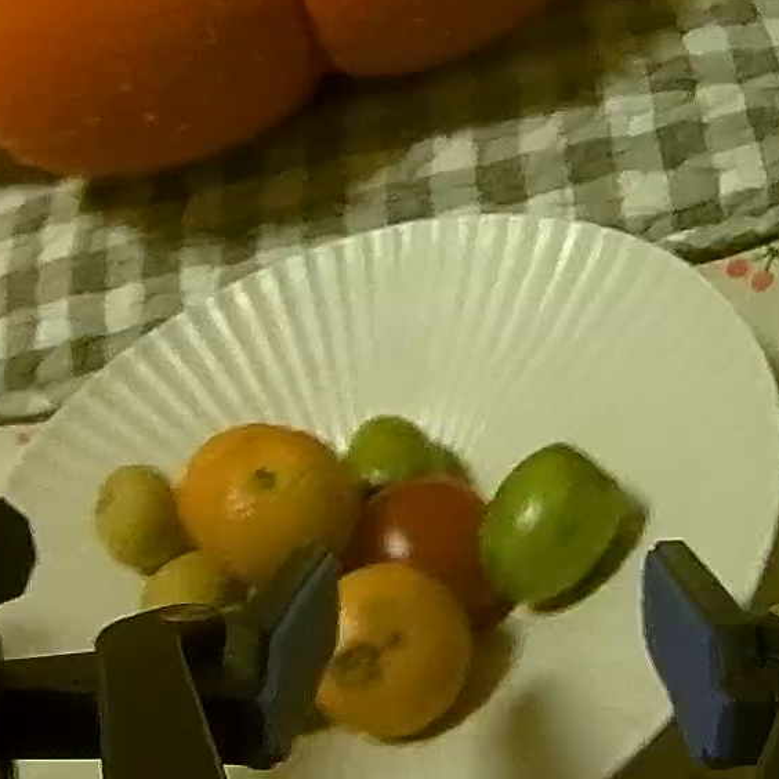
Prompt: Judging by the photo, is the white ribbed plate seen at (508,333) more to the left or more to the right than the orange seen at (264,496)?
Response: right

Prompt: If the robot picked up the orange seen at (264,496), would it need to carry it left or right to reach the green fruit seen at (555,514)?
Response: right

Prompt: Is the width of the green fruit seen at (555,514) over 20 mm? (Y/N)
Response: Y

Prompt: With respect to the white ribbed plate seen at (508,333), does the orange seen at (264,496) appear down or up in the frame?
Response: down

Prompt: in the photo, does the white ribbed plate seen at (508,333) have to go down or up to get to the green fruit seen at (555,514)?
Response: down

